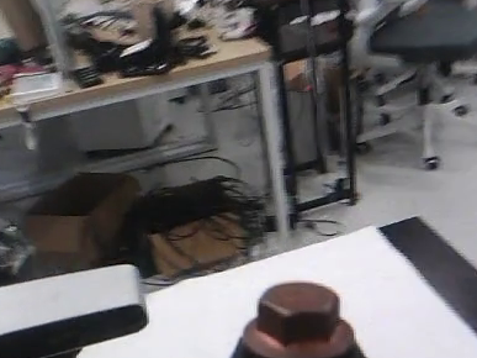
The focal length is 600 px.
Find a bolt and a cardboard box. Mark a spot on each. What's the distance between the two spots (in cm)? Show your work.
Bolt: at (298, 312), depth ≈ 10.0 cm
Cardboard box: at (73, 225), depth ≈ 204.2 cm
Gap in the image plane ≈ 75.7 cm
Depth gap = 204.2 - 10.0 = 194.2 cm
Total distance = √(gap in the image plane² + depth gap²) = √(75.7² + 194.2²) = 208.4 cm
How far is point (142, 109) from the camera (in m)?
3.121
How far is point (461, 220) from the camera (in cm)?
231.0
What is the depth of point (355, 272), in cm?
81.9
